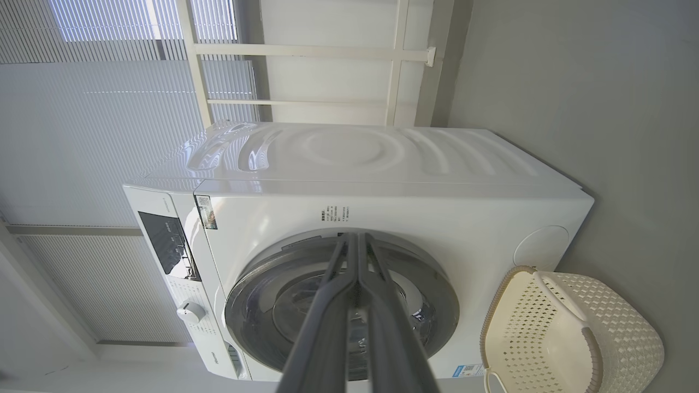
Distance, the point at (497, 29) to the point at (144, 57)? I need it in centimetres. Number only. 127.6
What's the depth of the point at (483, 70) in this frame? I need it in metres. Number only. 0.886
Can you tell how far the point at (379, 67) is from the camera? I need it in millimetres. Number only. 1086
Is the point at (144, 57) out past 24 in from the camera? Yep.
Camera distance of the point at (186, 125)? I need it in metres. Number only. 1.146
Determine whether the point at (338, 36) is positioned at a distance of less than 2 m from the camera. Yep.
